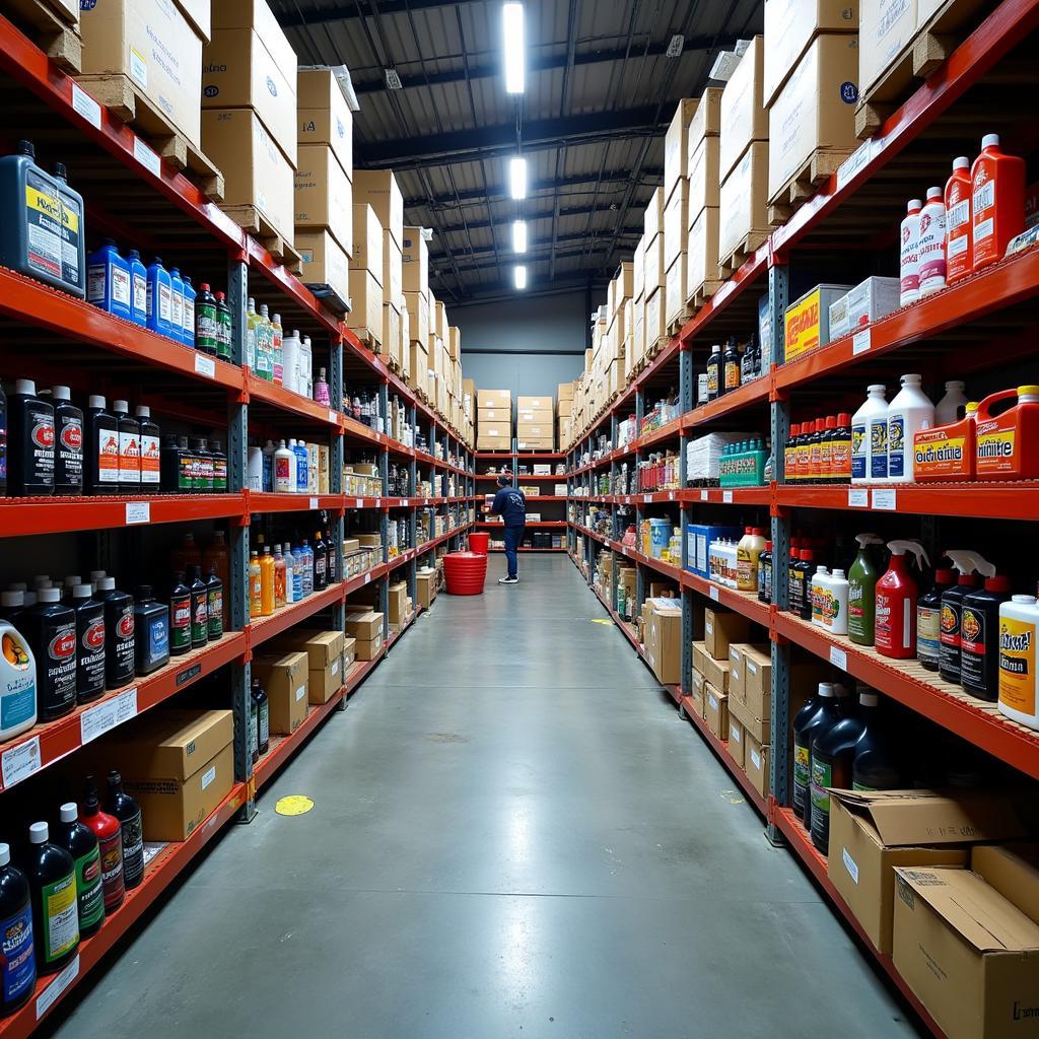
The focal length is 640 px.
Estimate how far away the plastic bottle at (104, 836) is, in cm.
174.5
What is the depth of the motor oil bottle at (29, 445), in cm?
152.3
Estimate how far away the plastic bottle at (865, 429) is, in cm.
188.5
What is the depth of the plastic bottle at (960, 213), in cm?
155.1
